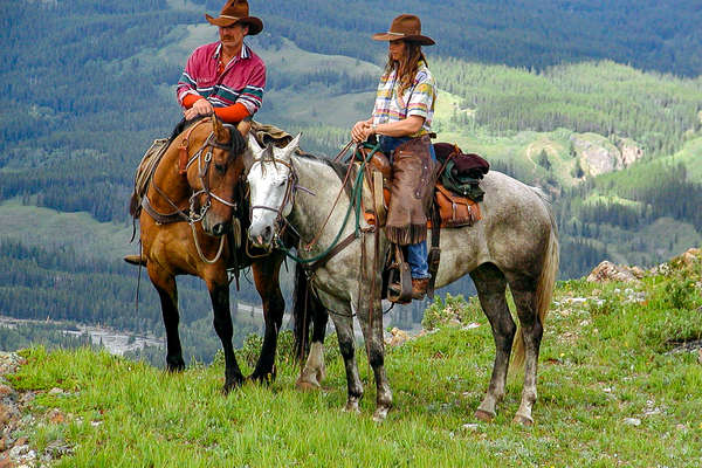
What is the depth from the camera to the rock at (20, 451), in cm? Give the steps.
Edges: (8, 452), (31, 452)
Real span across the view ≈ 23.4 cm
Apparent span = 31 - 8 = 23 px
Focal length ≈ 1560 px
Depth = focal length × real span / apparent span = 1560 × 23.4 / 23 = 1587.1 cm
